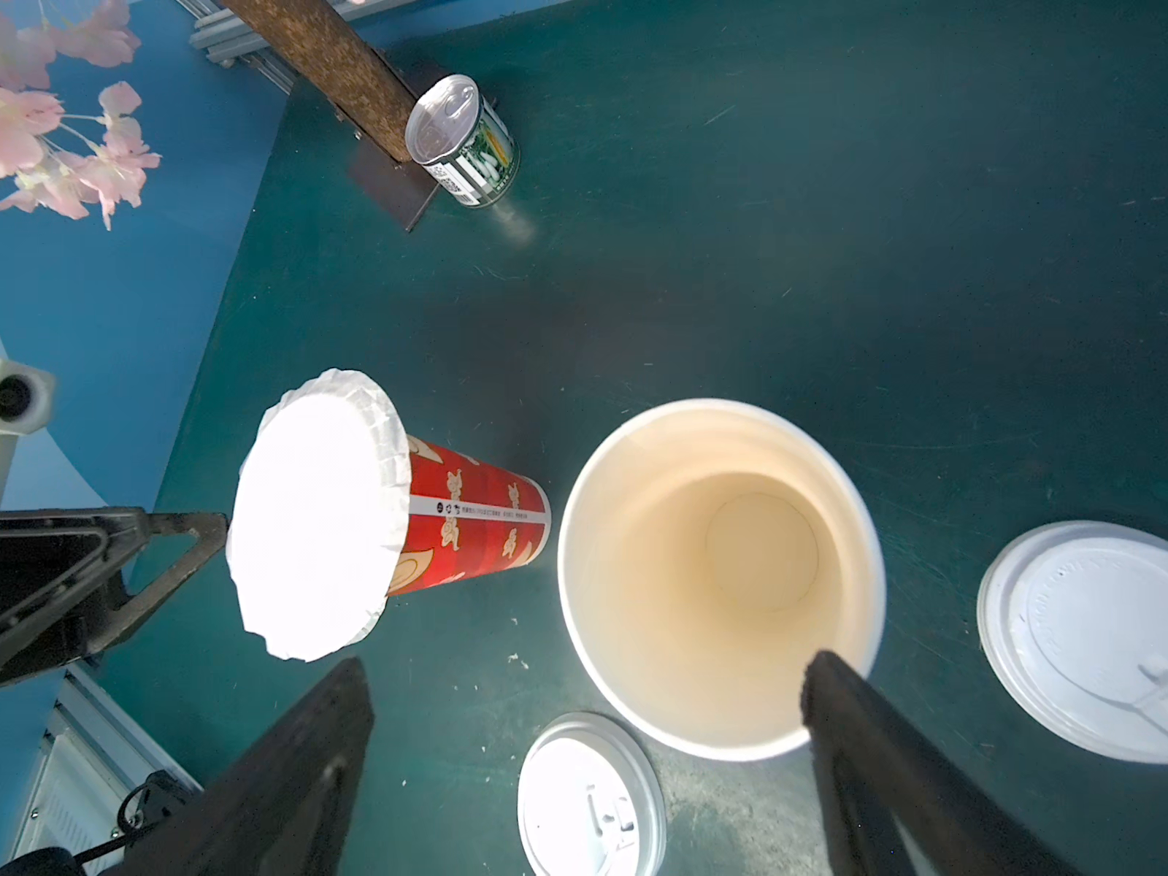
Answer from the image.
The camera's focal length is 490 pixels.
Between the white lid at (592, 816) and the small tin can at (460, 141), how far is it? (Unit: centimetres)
43.5 cm.
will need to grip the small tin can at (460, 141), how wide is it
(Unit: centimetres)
6.8 cm.
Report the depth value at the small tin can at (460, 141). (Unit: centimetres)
38.3 cm.
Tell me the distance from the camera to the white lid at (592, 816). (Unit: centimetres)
27.9 cm.
